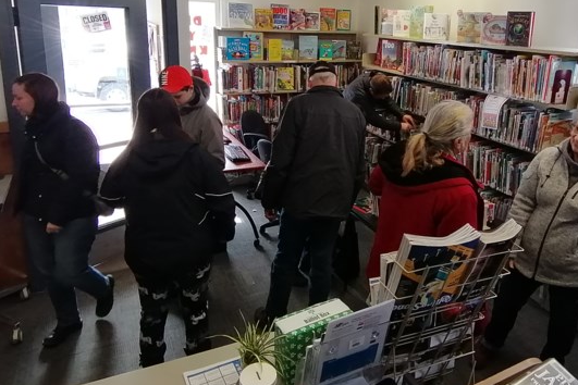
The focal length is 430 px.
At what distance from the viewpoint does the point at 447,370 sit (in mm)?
1280

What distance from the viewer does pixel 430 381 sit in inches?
50.9

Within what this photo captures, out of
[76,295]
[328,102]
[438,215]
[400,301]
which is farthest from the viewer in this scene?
[76,295]

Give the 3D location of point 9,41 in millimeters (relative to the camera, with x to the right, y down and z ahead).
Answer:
(-1689, -941, 2793)

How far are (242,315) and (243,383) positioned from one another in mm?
1866

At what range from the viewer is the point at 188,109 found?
2.81 metres

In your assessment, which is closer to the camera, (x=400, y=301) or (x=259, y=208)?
(x=400, y=301)

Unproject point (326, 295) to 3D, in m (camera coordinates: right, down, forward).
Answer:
(0.24, 0.61, 2.73)

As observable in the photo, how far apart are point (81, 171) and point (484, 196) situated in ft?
9.15

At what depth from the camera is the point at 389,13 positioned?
14.0 ft

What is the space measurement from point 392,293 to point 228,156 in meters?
2.66

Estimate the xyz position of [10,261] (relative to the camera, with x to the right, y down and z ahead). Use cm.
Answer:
(-183, 43, 326)

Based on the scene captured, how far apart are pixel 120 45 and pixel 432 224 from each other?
2650 mm

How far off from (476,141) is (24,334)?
3.40 metres

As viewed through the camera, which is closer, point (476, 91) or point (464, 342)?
point (464, 342)

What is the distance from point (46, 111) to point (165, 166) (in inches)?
33.9

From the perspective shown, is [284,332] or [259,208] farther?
[259,208]

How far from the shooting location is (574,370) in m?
2.42

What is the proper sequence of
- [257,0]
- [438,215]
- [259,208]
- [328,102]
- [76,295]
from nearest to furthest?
[438,215] → [328,102] → [76,295] → [259,208] → [257,0]

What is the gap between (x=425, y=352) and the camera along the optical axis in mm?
1202

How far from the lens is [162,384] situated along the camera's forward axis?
1355mm

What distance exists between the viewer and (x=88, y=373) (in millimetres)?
2603

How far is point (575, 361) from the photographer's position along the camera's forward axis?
8.15 ft
